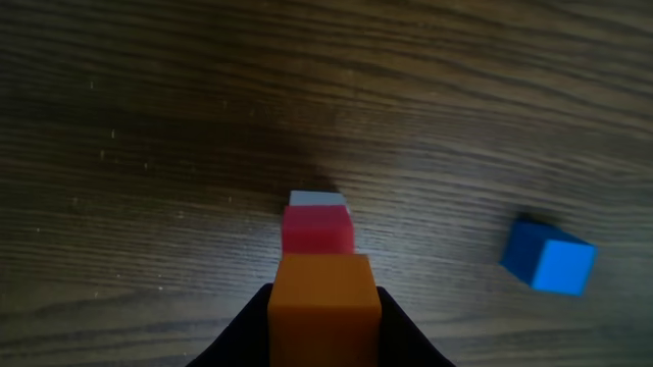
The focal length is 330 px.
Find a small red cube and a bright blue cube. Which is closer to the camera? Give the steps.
Small red cube: at (317, 229), depth ≈ 12.6 cm
Bright blue cube: at (548, 260), depth ≈ 15.2 cm
Depths: 12.6 < 15.2
Closer: small red cube
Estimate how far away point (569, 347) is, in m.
0.196
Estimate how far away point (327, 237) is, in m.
0.126
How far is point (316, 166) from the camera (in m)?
0.163
